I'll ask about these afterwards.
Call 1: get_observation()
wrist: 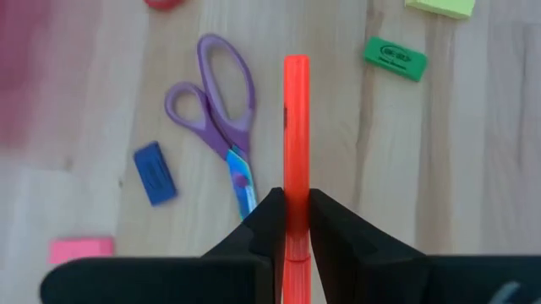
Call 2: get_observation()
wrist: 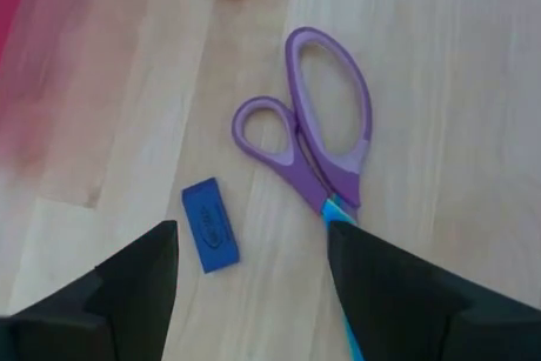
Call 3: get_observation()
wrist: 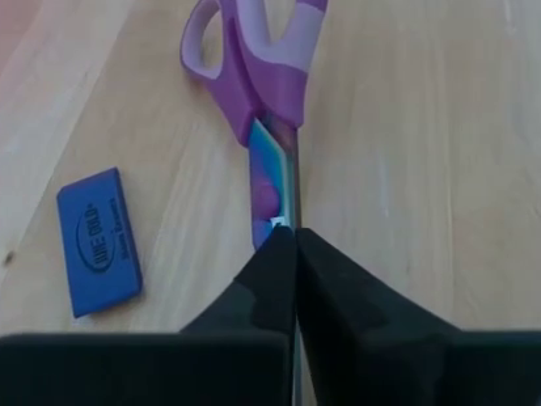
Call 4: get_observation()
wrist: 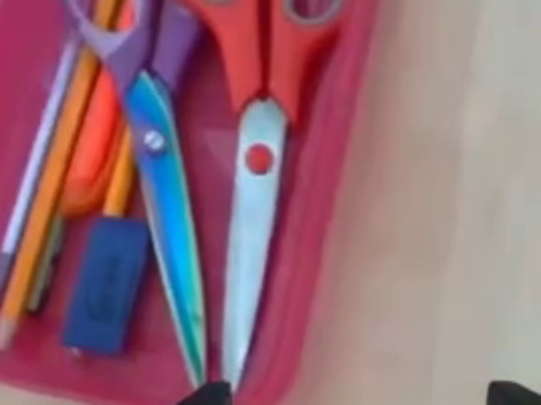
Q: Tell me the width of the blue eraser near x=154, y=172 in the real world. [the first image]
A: 0.9 inches
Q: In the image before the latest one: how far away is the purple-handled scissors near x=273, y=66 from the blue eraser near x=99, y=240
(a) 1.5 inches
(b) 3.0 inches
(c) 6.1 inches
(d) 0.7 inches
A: b
